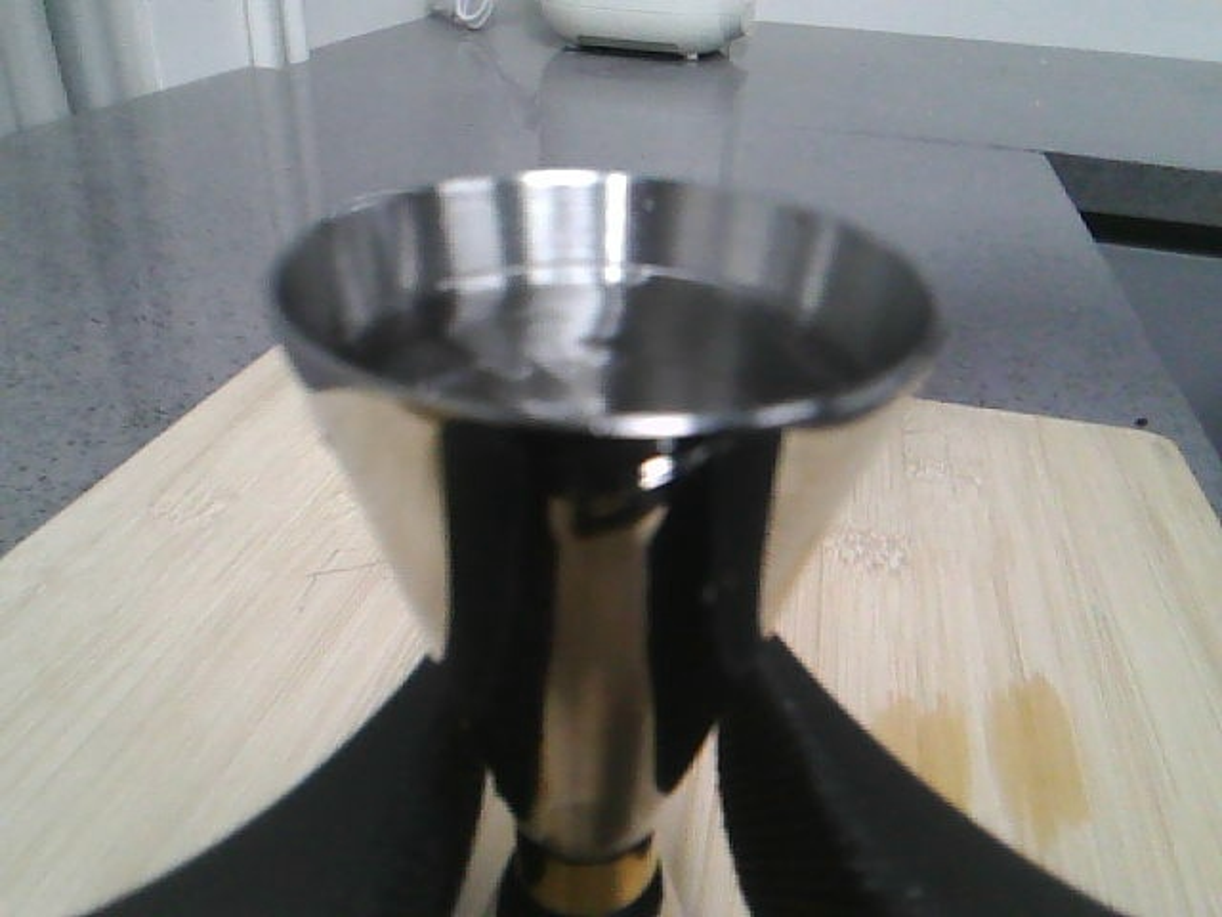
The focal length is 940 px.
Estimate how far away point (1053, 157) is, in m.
0.679
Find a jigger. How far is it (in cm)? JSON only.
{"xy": [575, 377], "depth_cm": 8.9}
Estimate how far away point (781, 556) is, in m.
0.068
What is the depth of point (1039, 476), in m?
0.260
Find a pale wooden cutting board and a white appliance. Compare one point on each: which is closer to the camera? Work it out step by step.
Pale wooden cutting board: pixel (1007, 600), depth ≈ 21.4 cm
White appliance: pixel (673, 27), depth ≈ 89.9 cm
Comparison: 21.4 < 89.9
Answer: pale wooden cutting board
